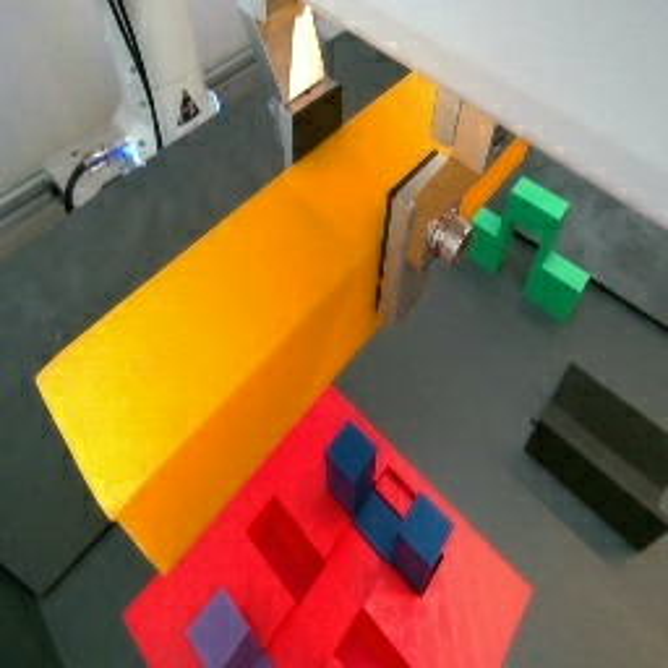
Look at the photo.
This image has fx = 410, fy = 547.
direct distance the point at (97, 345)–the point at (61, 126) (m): 0.861
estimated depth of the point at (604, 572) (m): 0.375
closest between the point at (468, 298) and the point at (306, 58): point at (306, 58)
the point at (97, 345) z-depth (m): 0.109
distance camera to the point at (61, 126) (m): 0.778
